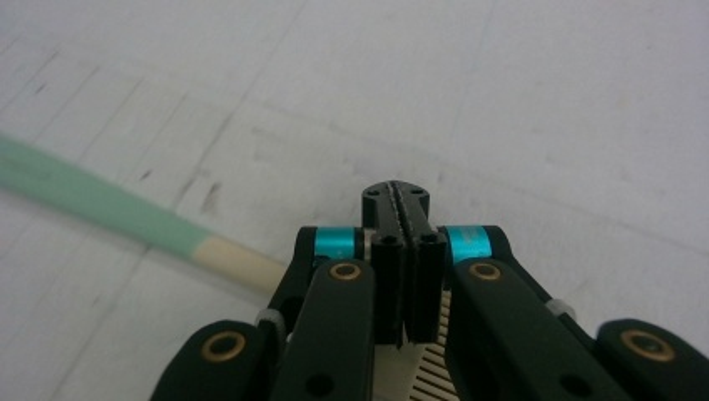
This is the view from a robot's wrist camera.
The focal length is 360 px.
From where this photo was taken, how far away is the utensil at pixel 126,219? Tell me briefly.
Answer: It's about 114mm away.
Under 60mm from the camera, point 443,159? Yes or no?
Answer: No.
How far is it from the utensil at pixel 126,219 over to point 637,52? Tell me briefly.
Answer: 196mm or so.
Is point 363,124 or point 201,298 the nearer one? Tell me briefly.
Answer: Pretty sure it's point 201,298.
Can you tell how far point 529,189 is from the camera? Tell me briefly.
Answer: About 119mm.
